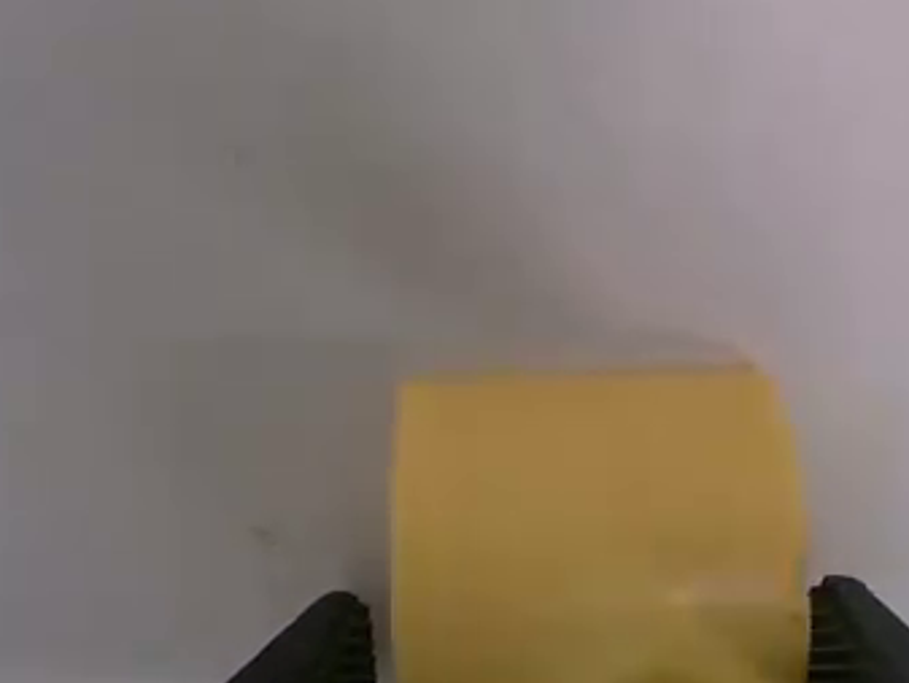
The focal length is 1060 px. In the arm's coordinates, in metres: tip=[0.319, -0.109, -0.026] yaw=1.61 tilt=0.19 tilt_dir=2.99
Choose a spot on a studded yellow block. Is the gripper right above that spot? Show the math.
Studded yellow block: at (602, 614)
Spot straight below the gripper: (592, 643)
Error right in the picture ≈ 0.001 m
Error up in the picture ≈ 0.013 m
Picture right, in the arm's axes = (cos(yaw), sin(yaw)) = (cos(1.61), sin(1.61)) = (-0.039, 0.999)
Picture up, in the arm's axes = (-sin(yaw), cos(yaw)) = (-0.999, -0.039)
Move = error right × picture right + error up × picture up = 0.001 × (-0.039, 0.999) + 0.013 × (-0.999, -0.039) = (-0.013, 0.000) m
Target = tip + move = (0.319, -0.109) + (-0.013, 0.000) = (0.306, -0.109) m
Distance to move = √((-0.013)² + 0.000²) = 0.013 m
Lined up (within 0.02 m)? 0.013 < 0.02, so yes
